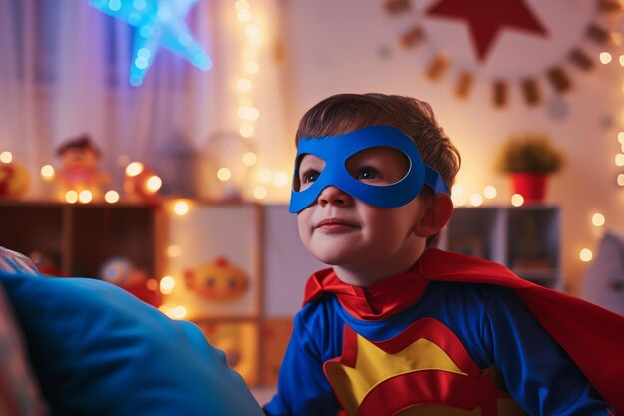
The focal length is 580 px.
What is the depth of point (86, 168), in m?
2.676
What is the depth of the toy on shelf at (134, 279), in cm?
248.4
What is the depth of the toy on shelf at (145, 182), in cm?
263.3
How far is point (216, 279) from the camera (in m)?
2.600
